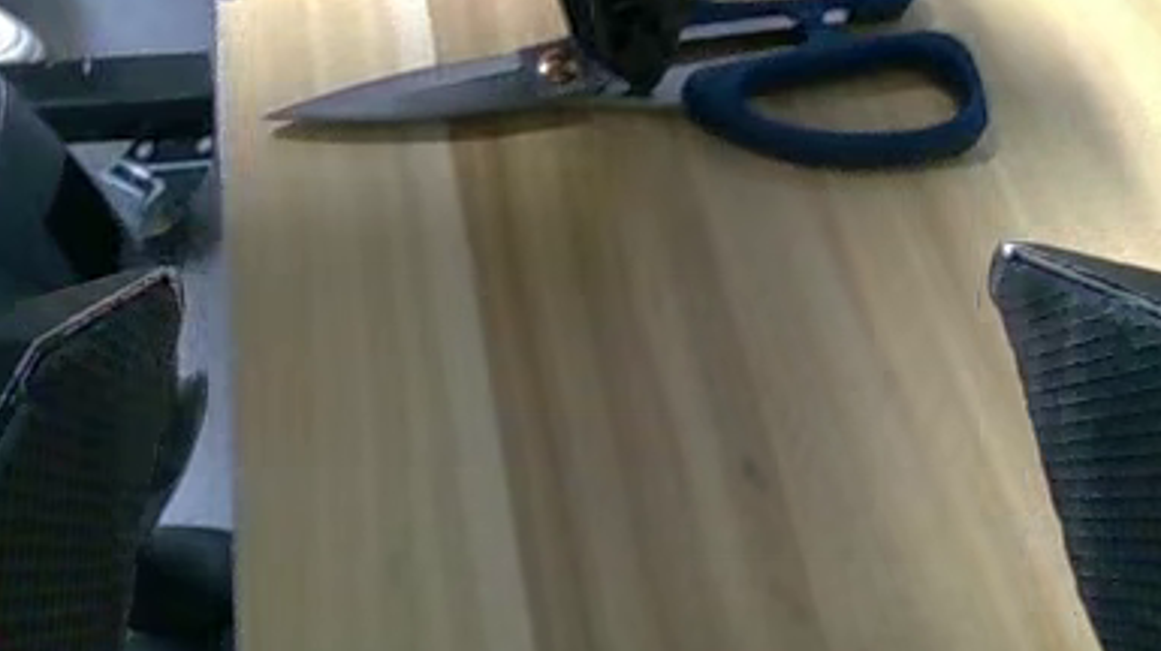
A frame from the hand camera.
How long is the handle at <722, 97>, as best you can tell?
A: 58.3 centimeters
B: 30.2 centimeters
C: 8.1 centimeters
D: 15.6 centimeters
C
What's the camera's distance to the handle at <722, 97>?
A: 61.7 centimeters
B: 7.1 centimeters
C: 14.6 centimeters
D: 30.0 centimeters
D
